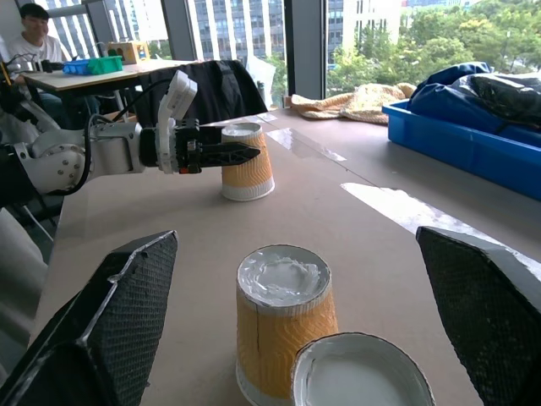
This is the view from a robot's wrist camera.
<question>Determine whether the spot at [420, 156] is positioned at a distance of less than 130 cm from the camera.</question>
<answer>yep</answer>
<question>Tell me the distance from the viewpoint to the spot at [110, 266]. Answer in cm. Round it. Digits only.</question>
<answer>7</answer>
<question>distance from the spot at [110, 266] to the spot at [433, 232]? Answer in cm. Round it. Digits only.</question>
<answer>8</answer>
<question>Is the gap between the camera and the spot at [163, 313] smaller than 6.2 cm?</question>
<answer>nope</answer>
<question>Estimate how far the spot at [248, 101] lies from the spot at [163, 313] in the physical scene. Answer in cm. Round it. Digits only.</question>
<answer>106</answer>
